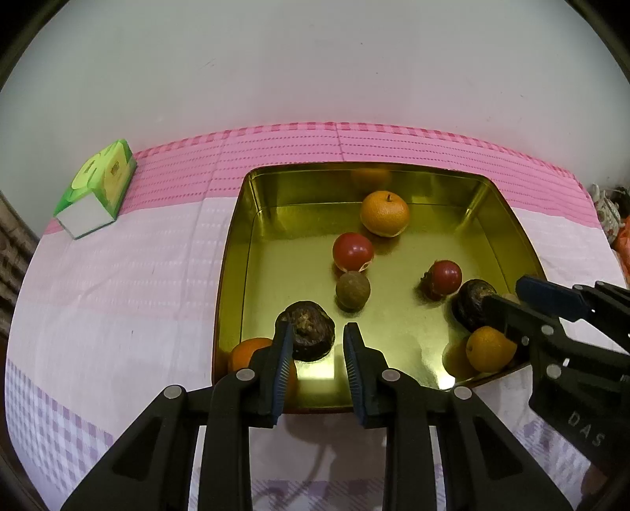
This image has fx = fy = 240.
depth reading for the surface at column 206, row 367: 151mm.
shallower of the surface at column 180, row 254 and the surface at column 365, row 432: The surface at column 365, row 432.
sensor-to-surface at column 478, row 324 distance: 145mm.
